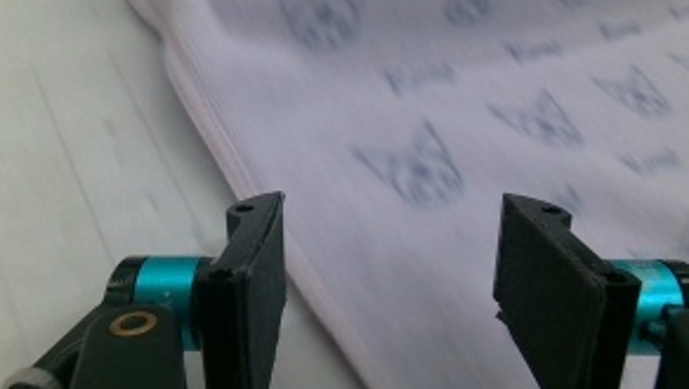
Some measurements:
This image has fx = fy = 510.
deeper of the hem at (244, 180) and the point at (569, 128) = the point at (569, 128)
distance from camera to the point at (284, 338) = 4.3 inches
3D dist the hem at (244, 180) to the point at (284, 338) = 1.6 inches
estimated 3D distance, the point at (8, 156) to the point at (20, 352) = 1.9 inches
extra camera distance the point at (20, 352) compared to the point at (598, 371) = 1.0 inches
camera range to the point at (8, 156) = 4.7 inches
the point at (27, 194) camera depth = 4.5 inches
